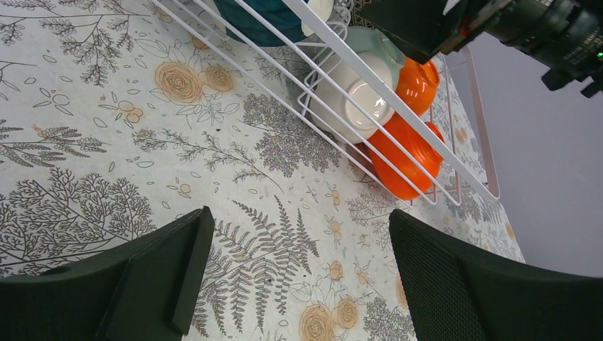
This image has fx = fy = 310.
> For alignment with the orange bowl at pixel [398, 128], would you move the gripper left or right? Format: JSON
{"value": "right"}
> Measured only along the gripper's pointing direction, how far away from the fingertips is the white bowl at pixel [344, 76]? [cm] Round it. Format: JSON
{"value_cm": 18}
> How far ahead of the fingertips, in the direction they point, is the orange bowl at pixel [398, 128]? [cm] Round it. Format: JSON
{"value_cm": 18}
